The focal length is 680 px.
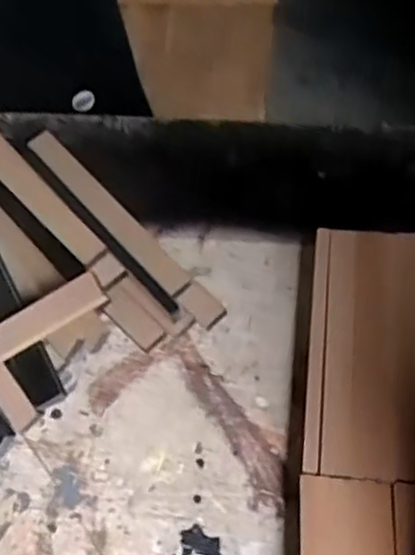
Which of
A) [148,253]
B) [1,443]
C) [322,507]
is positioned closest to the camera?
[322,507]

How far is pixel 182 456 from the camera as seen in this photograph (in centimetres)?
44.3

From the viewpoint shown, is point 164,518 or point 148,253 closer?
point 164,518

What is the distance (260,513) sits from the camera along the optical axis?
422 mm

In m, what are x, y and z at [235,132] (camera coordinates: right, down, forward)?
(0.023, -0.113, 0.548)

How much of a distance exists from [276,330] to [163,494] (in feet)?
0.444

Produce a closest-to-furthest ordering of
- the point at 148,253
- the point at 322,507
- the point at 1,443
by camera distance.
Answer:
the point at 322,507, the point at 1,443, the point at 148,253

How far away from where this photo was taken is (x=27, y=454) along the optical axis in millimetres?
453

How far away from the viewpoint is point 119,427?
0.455 metres

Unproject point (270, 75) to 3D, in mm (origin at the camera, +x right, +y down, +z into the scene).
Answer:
(138, -431, 1499)

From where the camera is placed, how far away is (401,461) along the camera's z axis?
409 millimetres

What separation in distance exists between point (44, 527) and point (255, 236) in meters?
0.249

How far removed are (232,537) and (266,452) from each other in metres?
0.058

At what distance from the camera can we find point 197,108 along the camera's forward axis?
1515mm

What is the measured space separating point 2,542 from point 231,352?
0.629ft

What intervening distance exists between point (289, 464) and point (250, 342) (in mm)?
89

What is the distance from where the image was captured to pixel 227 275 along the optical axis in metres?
0.499

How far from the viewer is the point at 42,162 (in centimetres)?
52.2

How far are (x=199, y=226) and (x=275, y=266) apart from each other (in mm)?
67

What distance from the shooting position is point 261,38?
1420mm

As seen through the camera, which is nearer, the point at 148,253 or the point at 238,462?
the point at 238,462

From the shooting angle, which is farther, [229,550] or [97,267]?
[97,267]

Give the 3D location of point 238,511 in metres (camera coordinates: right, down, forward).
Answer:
(0.020, 0.149, 0.423)
